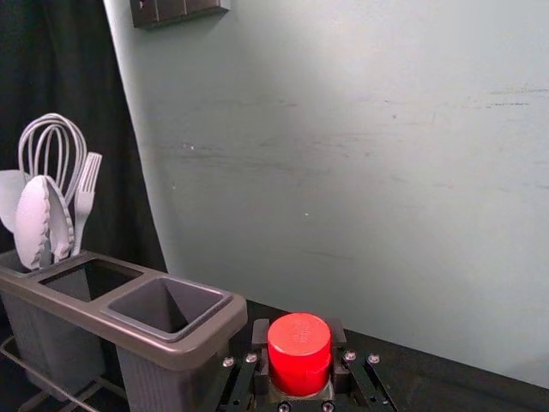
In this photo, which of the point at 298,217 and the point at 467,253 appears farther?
the point at 298,217

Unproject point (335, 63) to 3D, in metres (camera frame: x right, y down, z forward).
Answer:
(0.118, -0.273, 0.640)

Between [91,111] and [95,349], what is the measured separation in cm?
72.3

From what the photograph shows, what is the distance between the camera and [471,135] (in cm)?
56.3

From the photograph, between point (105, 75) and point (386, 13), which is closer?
point (386, 13)

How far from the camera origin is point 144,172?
100.0 centimetres

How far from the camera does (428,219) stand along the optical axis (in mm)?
636

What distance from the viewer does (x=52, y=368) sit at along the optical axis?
27.3cm

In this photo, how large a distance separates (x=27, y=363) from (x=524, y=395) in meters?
0.46

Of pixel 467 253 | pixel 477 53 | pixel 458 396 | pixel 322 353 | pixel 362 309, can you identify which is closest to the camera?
pixel 322 353

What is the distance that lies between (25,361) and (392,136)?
0.61m

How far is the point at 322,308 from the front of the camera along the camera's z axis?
0.81 m

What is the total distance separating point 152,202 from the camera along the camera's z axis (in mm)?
1026

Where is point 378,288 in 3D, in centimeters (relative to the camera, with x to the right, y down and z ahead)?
(22.6, 17.7, 72.7)

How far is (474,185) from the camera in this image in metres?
0.58

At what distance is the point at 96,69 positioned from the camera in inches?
32.56

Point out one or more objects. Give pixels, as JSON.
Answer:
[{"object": "red cap", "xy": [300, 344]}]

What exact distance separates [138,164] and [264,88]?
0.39 m
